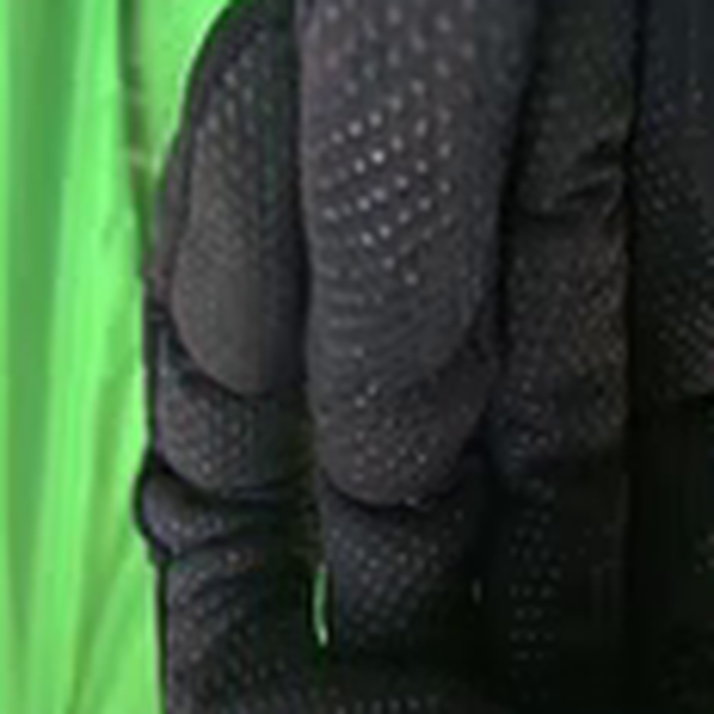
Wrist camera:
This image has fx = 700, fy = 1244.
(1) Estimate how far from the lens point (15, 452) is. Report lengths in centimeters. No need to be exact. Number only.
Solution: 133
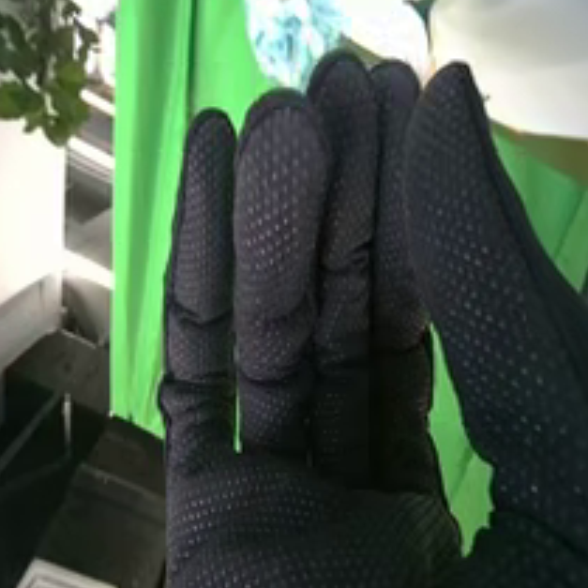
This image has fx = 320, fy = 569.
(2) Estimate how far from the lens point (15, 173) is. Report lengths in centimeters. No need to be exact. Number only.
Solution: 269
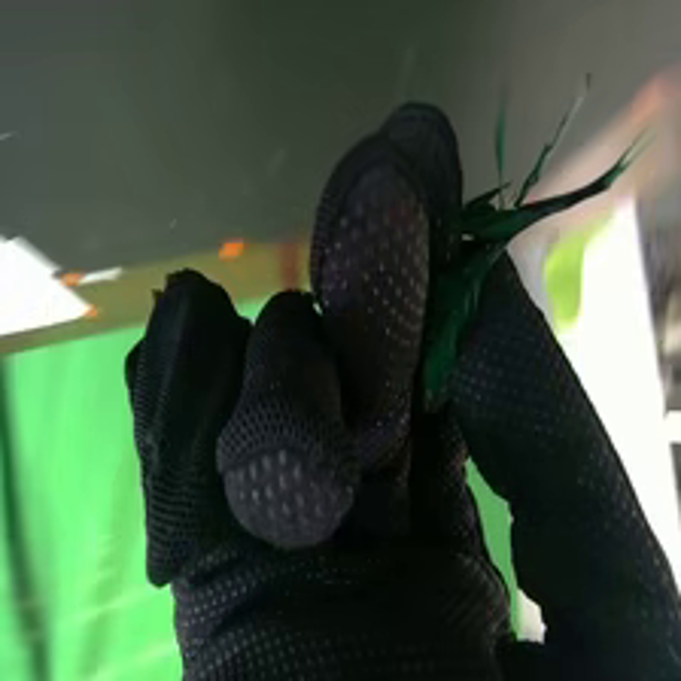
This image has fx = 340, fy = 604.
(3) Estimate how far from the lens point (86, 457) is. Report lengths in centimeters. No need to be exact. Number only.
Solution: 105
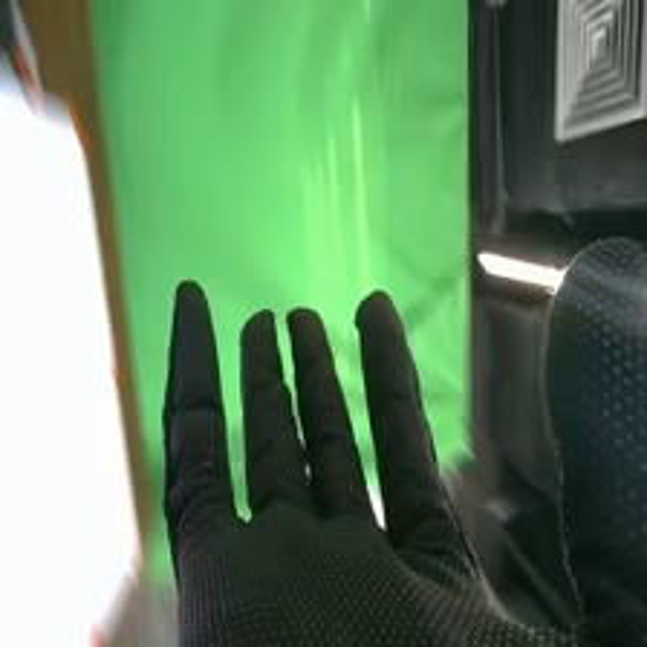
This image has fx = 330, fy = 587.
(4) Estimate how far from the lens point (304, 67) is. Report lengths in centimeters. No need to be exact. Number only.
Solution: 125
